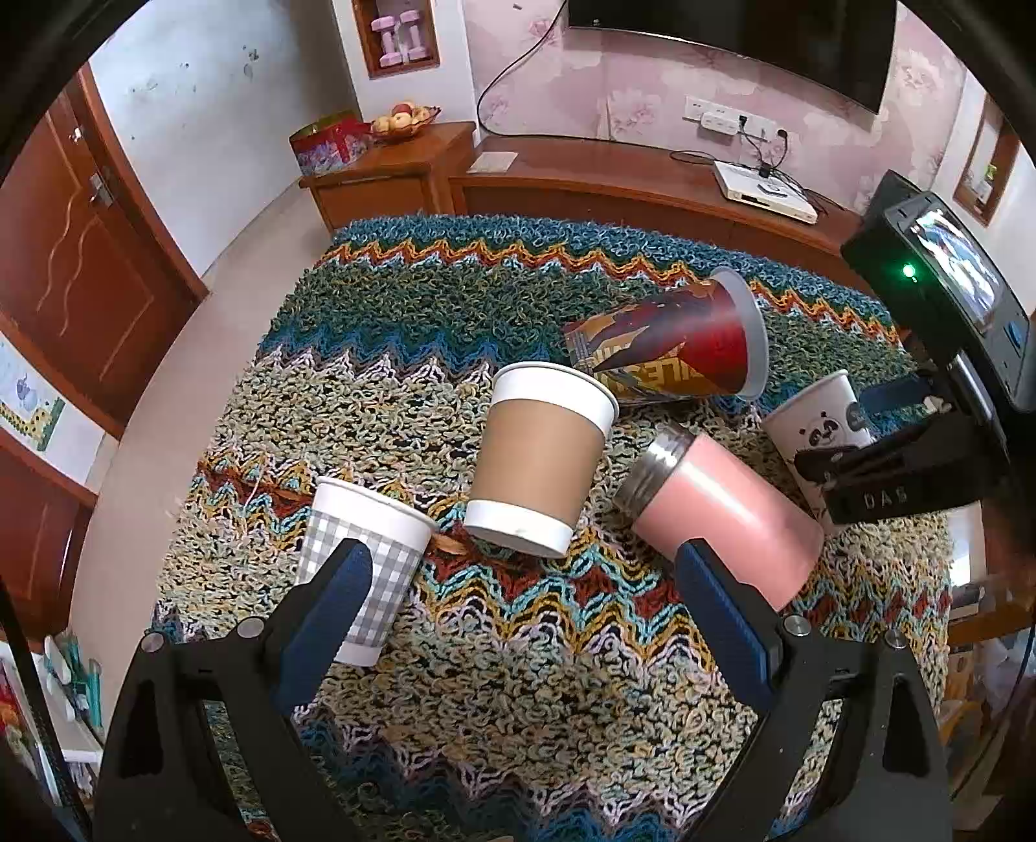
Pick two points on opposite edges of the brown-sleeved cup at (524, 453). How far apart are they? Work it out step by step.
Actual size: about 5.7 cm
Edges: (481, 442), (594, 473)
Apparent size = sqrt((594 - 481)^2 + (473 - 442)^2) = 117 px
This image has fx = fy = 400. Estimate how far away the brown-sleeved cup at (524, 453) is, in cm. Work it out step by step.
Distance = focal length * actual size / apparent size = 400 * 5.7 / 117 = 19.5 cm
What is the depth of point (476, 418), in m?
0.262
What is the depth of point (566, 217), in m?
1.076
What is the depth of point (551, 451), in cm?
18.1
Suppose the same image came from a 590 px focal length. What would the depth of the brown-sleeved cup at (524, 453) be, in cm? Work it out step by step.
Distance = focal length * actual size / apparent size = 590 * 5.7 / 117 = 28.7 cm
